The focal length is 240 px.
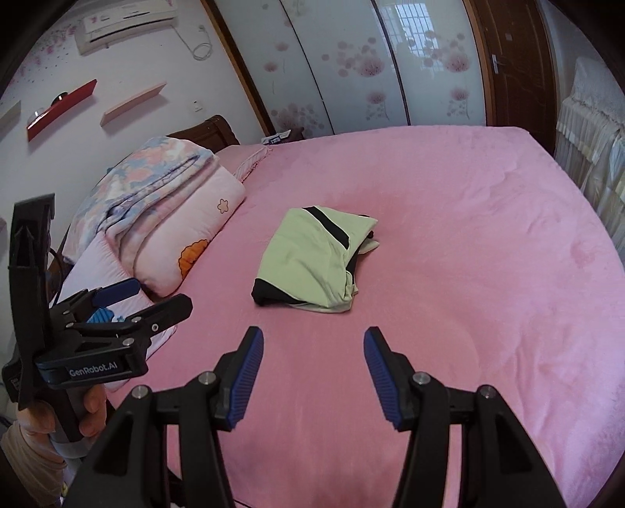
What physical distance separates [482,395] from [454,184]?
80.6 cm

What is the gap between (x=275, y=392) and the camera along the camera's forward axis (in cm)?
42.1

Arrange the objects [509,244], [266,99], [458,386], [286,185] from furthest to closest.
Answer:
[266,99] → [286,185] → [509,244] → [458,386]

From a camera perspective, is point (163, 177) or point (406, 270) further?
point (163, 177)

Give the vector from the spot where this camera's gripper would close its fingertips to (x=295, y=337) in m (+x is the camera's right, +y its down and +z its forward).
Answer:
(-0.038, 0.112, 0.367)

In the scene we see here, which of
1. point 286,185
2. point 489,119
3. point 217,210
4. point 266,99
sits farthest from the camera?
point 266,99

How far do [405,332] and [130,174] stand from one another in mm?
993

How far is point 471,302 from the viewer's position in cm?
40.2

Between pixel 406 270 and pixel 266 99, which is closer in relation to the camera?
pixel 406 270

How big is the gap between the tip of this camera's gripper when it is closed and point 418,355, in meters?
0.335

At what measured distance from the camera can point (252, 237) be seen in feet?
2.712

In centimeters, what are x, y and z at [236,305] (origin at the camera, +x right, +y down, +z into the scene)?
(-20.5, 10.1, 61.9)

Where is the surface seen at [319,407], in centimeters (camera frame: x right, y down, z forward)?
(1.4, 24.8, 37.6)

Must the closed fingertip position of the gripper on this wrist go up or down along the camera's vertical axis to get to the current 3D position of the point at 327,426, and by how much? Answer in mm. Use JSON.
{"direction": "down", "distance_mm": 234}

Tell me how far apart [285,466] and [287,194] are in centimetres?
93.1

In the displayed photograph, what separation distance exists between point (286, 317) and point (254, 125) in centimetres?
216.1

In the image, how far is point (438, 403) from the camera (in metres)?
0.064

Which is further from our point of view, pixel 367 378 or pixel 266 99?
pixel 266 99

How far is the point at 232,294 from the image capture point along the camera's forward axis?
65.6 cm

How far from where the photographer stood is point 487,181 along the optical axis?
625 mm

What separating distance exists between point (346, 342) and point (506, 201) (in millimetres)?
641

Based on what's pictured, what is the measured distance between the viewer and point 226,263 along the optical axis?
2.523 feet

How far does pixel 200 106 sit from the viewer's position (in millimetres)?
1412

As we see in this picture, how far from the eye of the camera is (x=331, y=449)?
12.36 inches

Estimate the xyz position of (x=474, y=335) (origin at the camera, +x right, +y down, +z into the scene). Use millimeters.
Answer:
(302, 124, 357)

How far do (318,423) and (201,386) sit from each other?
14.34 inches

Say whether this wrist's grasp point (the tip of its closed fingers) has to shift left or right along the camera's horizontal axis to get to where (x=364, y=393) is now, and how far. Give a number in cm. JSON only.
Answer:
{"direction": "right", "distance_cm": 9.0}
